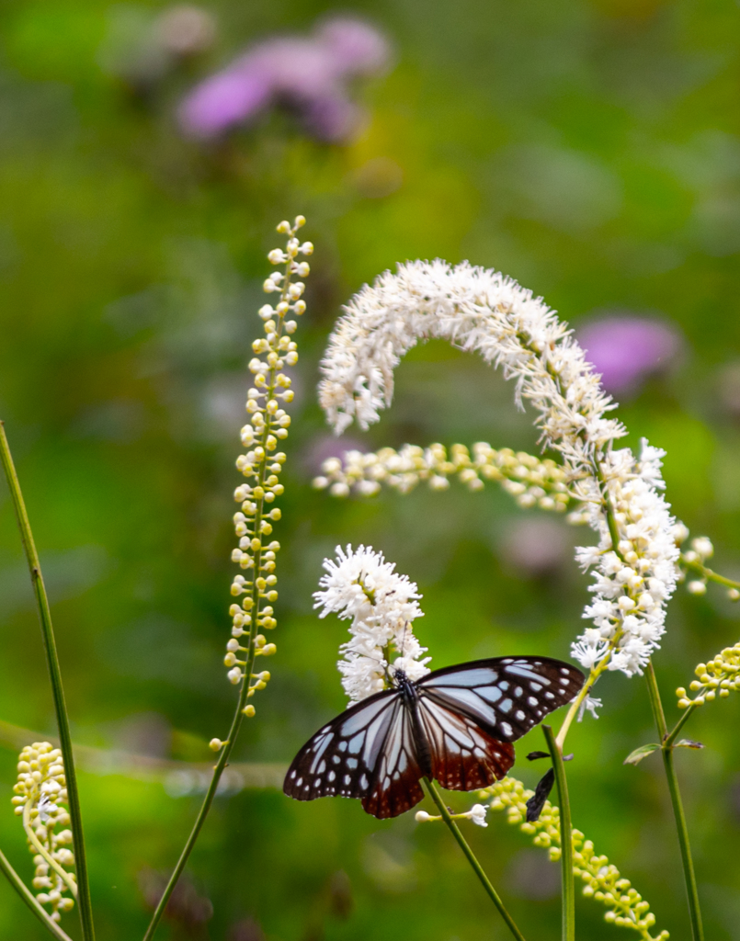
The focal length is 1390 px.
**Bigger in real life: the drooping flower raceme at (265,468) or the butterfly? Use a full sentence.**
Judging true size, the larger of the drooping flower raceme at (265,468) and the butterfly is the drooping flower raceme.

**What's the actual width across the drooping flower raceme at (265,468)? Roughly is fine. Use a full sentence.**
To grasp the drooping flower raceme at (265,468), the gripper must open about 11 mm.

